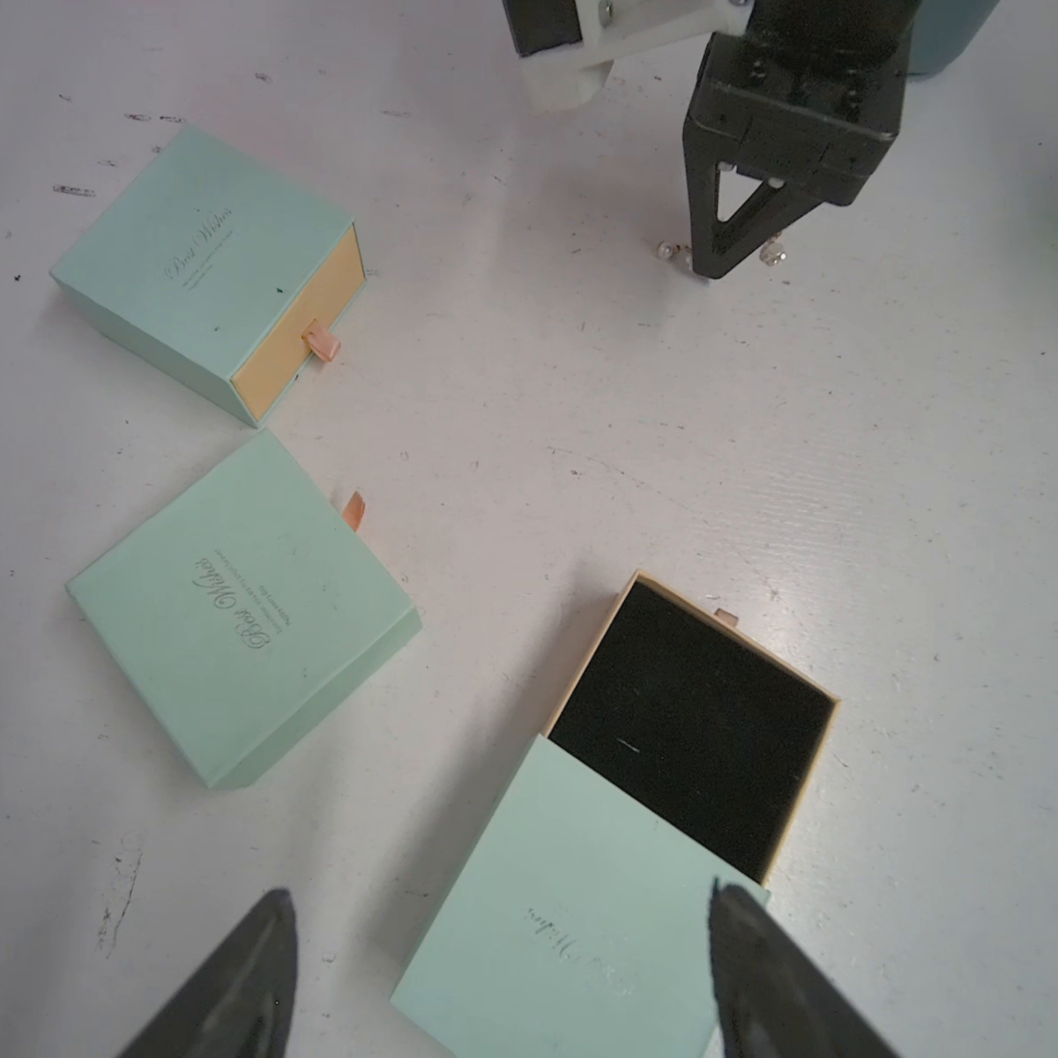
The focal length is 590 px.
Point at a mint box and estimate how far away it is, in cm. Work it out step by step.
Location: (217, 258)
Opposite edges: (118, 198), (304, 331)
Span in pixels = sqrt((304 - 118)^2 + (331 - 198)^2) = 229 px
Physical span: about 9.4 cm
Distance from the camera = focal length * physical span / span in pixels = 590 * 9.4 / 229 = 24.2 cm
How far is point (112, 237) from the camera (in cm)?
24.4
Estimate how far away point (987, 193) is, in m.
0.314
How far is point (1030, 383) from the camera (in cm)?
28.5
